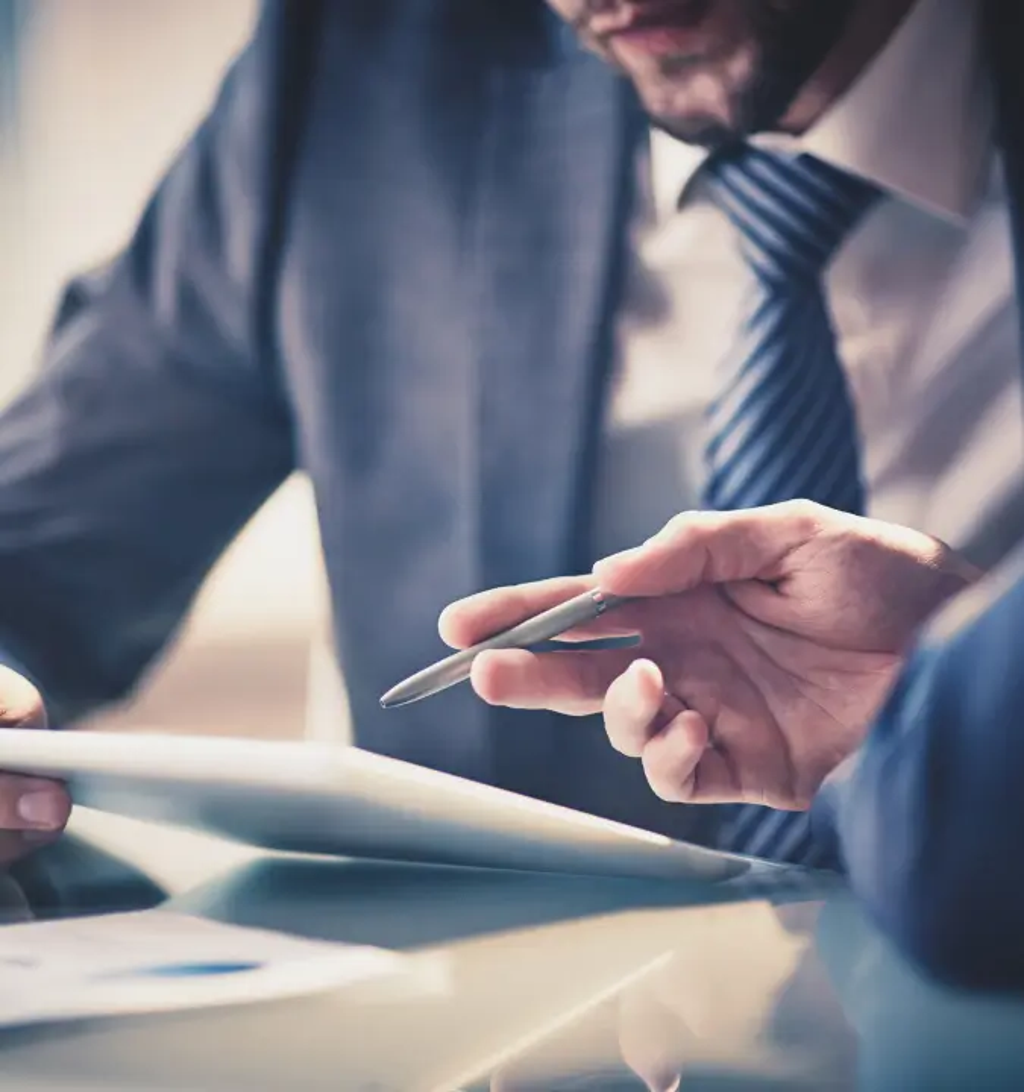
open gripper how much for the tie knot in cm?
Maybe 5.2 cm.
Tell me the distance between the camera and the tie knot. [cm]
It's about 68.8 cm away.
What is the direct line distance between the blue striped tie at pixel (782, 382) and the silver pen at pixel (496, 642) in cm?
Somewhere around 16.9 cm.
